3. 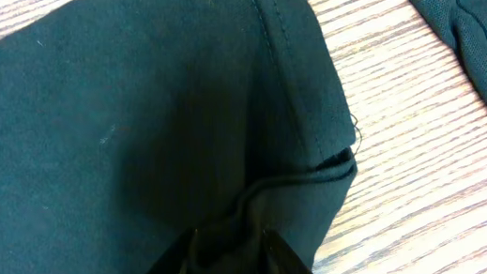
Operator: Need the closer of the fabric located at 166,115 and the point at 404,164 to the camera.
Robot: the fabric located at 166,115
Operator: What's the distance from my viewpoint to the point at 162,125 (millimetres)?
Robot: around 123 millimeters
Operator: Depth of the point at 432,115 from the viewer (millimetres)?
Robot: around 145 millimeters
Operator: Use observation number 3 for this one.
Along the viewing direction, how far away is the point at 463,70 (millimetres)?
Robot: around 145 millimeters
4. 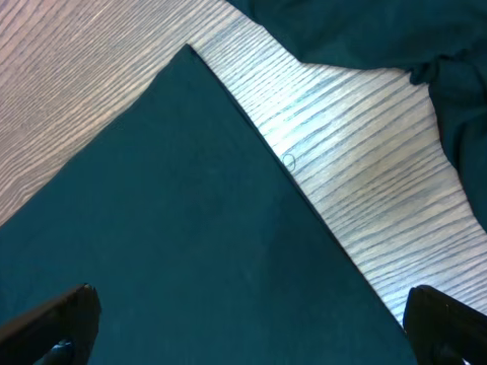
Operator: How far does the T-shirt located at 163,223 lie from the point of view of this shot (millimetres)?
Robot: around 313 millimeters
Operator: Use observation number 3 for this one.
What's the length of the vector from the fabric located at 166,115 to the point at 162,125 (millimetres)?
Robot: around 4 millimeters
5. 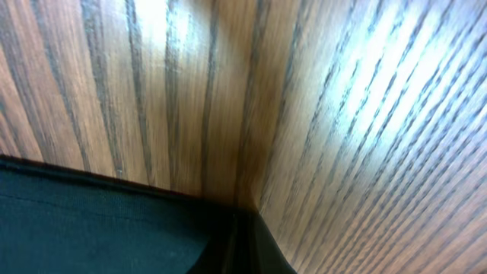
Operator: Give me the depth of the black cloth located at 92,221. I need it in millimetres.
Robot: around 98 millimeters
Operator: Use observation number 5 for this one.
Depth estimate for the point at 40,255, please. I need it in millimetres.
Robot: around 113 millimeters
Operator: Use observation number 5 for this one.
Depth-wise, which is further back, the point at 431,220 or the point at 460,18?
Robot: the point at 431,220
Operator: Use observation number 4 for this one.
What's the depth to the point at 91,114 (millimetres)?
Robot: around 319 millimeters
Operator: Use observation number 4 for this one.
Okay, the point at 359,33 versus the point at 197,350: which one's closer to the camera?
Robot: the point at 359,33
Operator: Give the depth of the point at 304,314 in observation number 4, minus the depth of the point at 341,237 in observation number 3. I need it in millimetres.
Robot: 148 millimeters
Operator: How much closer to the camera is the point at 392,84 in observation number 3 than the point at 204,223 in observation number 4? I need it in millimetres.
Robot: 161 millimeters
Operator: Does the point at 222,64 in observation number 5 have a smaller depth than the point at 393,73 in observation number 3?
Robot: yes
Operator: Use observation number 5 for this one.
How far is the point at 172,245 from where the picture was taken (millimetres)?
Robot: around 105 millimeters
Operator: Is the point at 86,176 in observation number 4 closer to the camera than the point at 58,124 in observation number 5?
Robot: no
